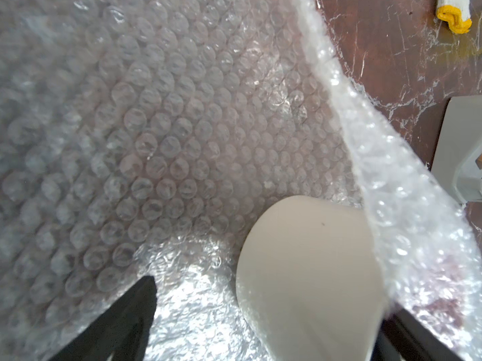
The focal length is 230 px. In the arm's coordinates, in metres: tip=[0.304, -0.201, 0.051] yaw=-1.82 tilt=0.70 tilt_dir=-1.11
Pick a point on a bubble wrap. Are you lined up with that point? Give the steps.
Bubble wrap: at (147, 99)
Going straight down, the gripper lands at: (217, 251)
Gap right in the picture ≈ -0.035 m
Gap up in the picture ≈ 0.076 m
Picture right, in the arm's axes = (cos(yaw), sin(yaw)) = (cos(-1.82), sin(-1.82)) = (-0.247, -0.969)
Picture up, in the arm's axes = (-sin(yaw), cos(yaw)) = (0.969, -0.247)
Move = gap right * picture right + gap up * picture up = -0.035 * (-0.247, -0.969) + 0.076 * (0.969, -0.247) = (0.082, 0.015) m
New position = tip + move = (0.304, -0.201) + (0.082, 0.015) = (0.386, -0.186) m
Distance to move = sqrt(0.082^2 + 0.015^2) = 0.083 m
Lined up (within 0.02 m)? 0.083 >= 0.02, so no
